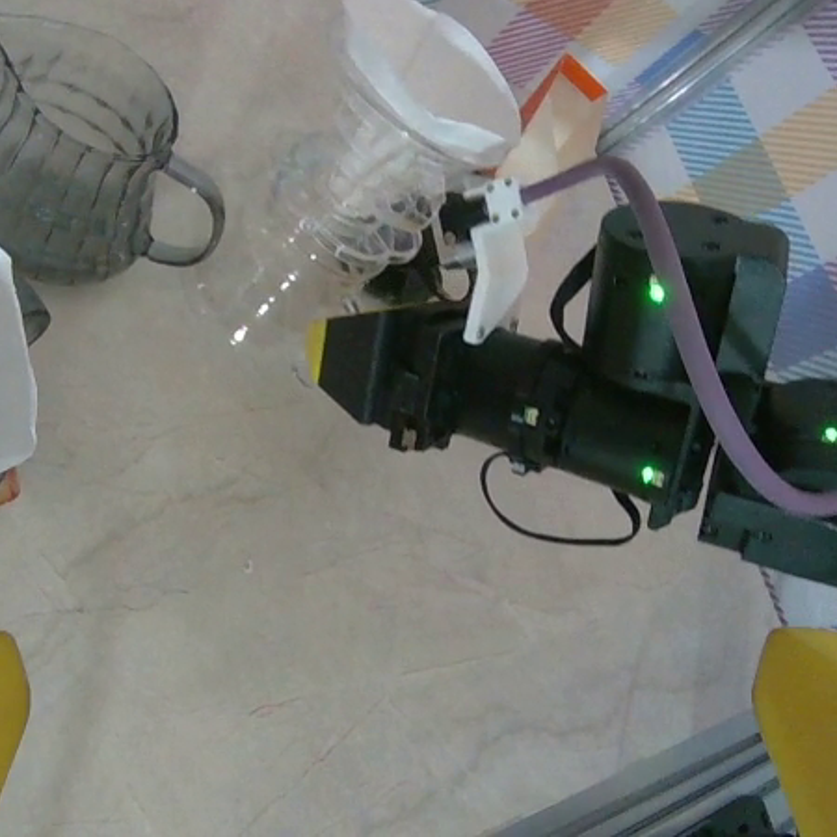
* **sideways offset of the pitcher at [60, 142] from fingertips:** 139 mm to the left.
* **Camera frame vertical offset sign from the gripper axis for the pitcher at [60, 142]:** Up.
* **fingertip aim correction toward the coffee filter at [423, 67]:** 19 mm to the right and 59 mm up.
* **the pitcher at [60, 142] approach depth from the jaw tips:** 261 mm.
